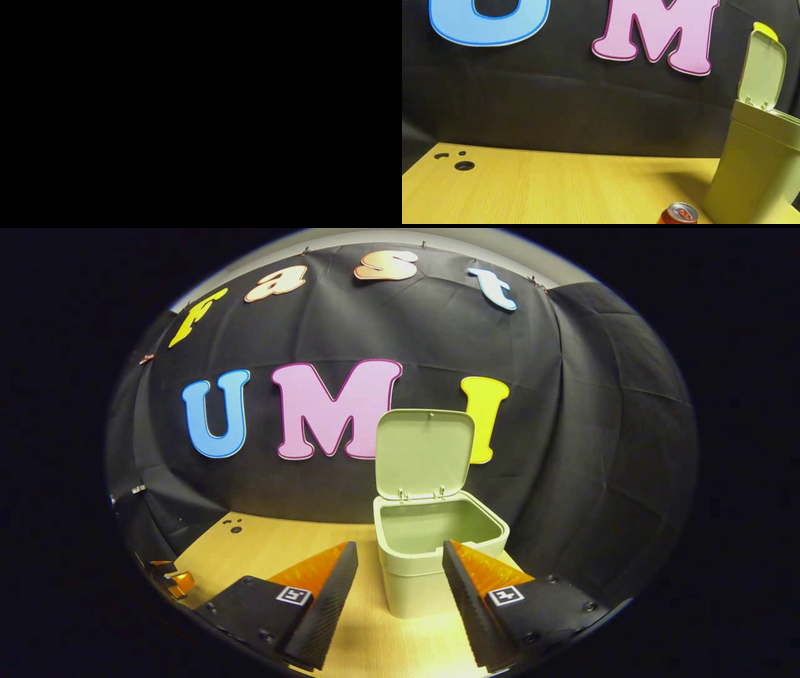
Seen from the camera, the wooden desktop seen at 514,198 lies at a depth of 42 cm.
Measured from the camera, the spot at 666,105 is 66 cm away.
The range from the camera to the spot at 476,199 is 38 cm.
